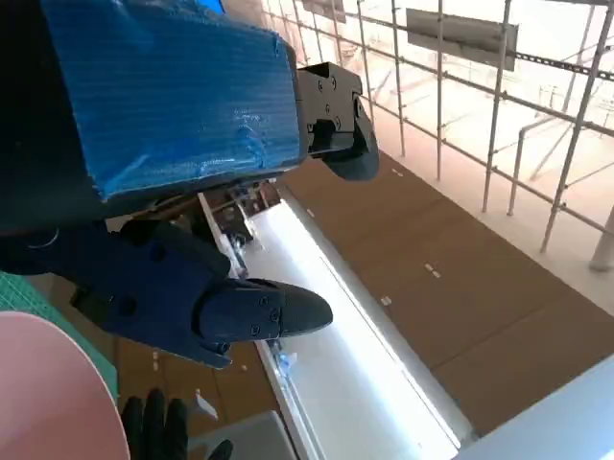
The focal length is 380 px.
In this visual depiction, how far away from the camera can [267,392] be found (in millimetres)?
1858

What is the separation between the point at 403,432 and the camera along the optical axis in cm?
181.8

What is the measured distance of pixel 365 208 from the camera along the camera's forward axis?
280.2 centimetres

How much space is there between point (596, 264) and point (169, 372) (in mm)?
2645

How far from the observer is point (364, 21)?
3891mm

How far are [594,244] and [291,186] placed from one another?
223.7cm

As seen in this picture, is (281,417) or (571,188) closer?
(281,417)

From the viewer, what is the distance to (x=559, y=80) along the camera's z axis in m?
2.468

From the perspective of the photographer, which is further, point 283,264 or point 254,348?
point 283,264

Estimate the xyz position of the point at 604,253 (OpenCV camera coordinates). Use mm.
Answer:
(1829, 129, 2277)

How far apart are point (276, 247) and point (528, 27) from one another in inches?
93.83

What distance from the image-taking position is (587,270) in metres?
2.346

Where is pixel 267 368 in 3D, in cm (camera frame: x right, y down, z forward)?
(-20.1, 70.8, 195.3)

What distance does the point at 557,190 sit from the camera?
8.495ft

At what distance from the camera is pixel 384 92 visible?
4.056m

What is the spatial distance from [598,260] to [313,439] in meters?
2.028

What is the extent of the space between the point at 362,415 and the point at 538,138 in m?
2.298

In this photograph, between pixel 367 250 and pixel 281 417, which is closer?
pixel 281 417

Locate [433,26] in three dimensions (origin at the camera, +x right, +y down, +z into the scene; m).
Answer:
(1.047, -1.697, 3.067)

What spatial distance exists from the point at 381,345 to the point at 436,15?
8.573 feet

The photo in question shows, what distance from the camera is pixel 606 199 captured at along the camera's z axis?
2.461 meters
